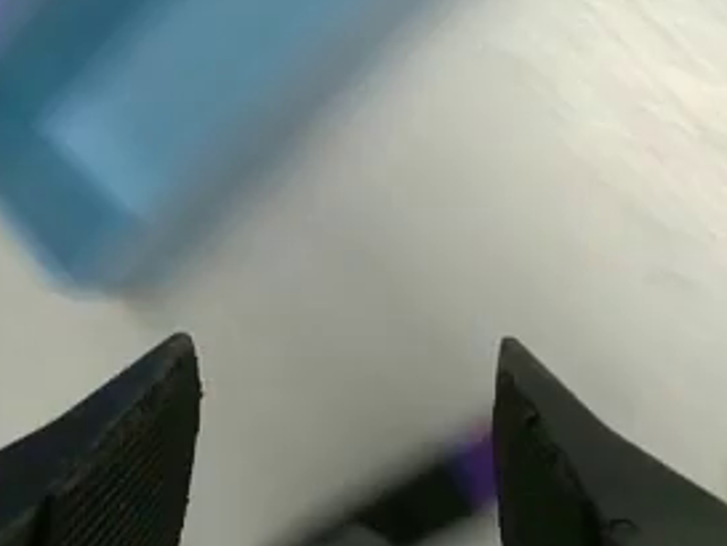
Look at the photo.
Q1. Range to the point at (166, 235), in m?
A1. approximately 0.353 m

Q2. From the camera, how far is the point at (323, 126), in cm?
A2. approximately 35.1 cm

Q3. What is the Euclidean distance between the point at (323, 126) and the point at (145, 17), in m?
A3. approximately 0.070 m

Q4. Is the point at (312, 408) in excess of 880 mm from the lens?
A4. no

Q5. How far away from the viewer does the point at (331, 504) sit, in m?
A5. approximately 0.357 m

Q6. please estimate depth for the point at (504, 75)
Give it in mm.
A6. approximately 336 mm

